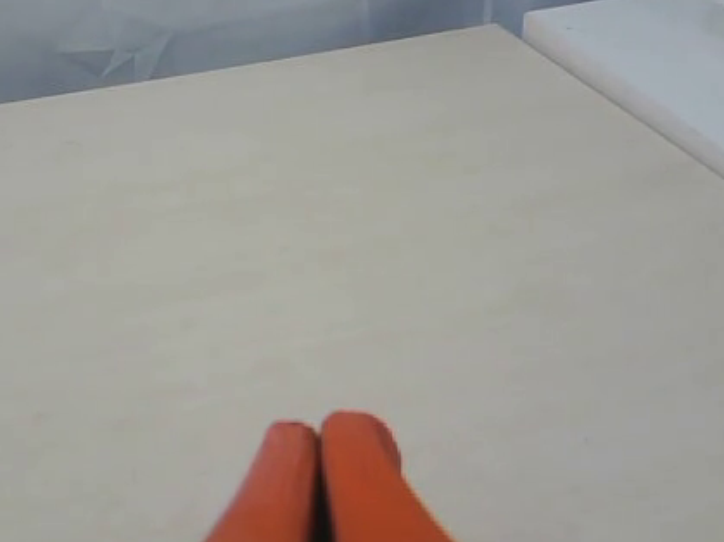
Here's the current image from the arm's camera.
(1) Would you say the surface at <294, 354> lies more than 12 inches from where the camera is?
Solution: Yes
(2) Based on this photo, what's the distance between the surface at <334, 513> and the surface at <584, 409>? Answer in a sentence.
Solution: The distance from the surface at <334, 513> to the surface at <584, 409> is 12.0 inches.
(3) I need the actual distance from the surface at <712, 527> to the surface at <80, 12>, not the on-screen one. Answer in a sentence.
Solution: Taking depth into account, the surface at <712, 527> and the surface at <80, 12> are 23.2 inches apart.
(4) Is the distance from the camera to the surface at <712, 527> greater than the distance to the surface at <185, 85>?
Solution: No
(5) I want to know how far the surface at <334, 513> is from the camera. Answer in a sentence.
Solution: In camera coordinates, the surface at <334, 513> has a depth of 3.6 inches.
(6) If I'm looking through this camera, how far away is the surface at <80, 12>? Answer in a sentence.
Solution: The camera depth at the surface at <80, 12> is 26.8 inches.
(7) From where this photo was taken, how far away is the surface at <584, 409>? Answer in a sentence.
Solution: Along the camera's viewing axis, the surface at <584, 409> is 14.8 inches out.
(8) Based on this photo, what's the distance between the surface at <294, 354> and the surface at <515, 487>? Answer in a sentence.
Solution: The surface at <294, 354> and the surface at <515, 487> sit about 4.7 inches from each other.
